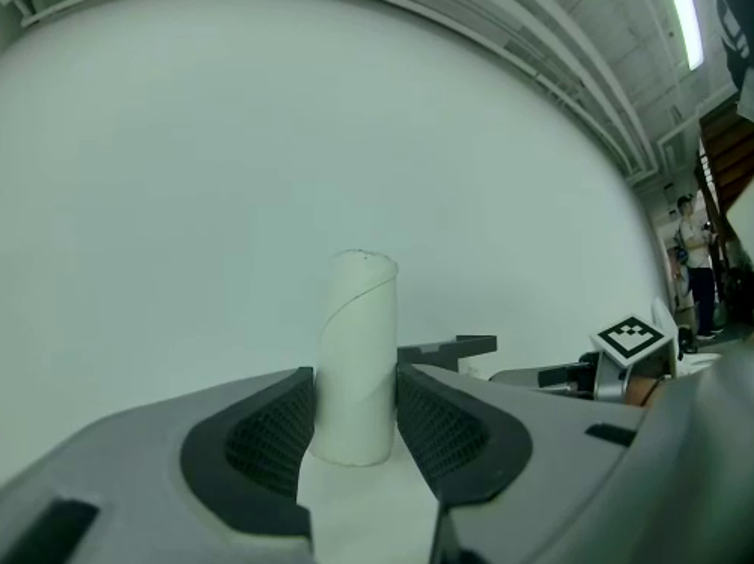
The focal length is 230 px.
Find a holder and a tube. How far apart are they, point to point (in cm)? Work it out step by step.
Holder: pixel (453, 352), depth: about 24.8 cm
Tube: pixel (355, 355), depth: about 10.8 cm
Gap across the image: about 14.2 cm
Depth gap = 24.8 - 10.8 = 14.0 cm
Distance = sqrt(gap across the image^2 + depth gap^2) = sqrt(14.2^2 + 14.0^2) = 19.9 cm
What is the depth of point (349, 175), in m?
0.405
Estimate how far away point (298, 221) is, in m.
0.348
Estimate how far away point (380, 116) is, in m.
0.489
